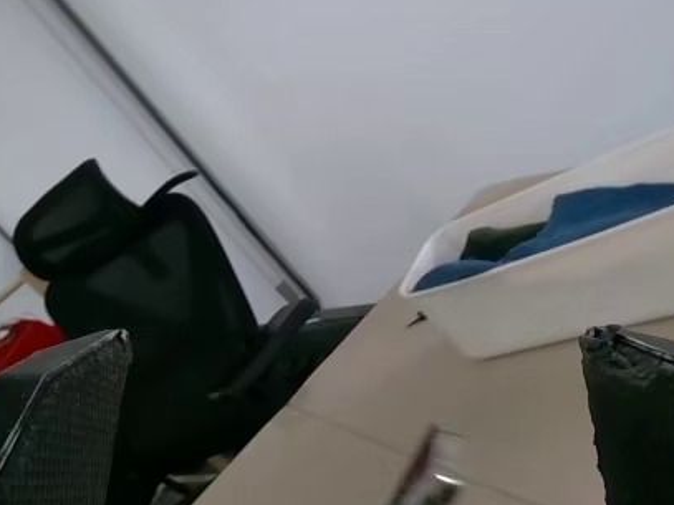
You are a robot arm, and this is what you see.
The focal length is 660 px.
### Am I right that the point at x=519, y=227 is closer to the camera than the point at x=601, y=431, or not?
[A] No
[B] Yes
A

### Measured from the camera, is the point at x=547, y=336 farther than the point at x=661, y=457?
[A] No
[B] Yes
B

### What distance is the point at x=472, y=216 from the camera at?
[A] 848 millimetres
[B] 564 millimetres
B

### Depth reading at the point at x=628, y=451?
[A] 87 millimetres
[B] 189 millimetres
[C] 40 millimetres
[D] 18 millimetres
A

### Checking: how far is the point at x=601, y=431 from the point at x=547, y=336?
[A] 406 millimetres
[B] 647 millimetres
A

### The point at x=628, y=451 and the point at x=105, y=401: distance?
[A] 40 millimetres
[B] 126 millimetres
[C] 71 millimetres
C

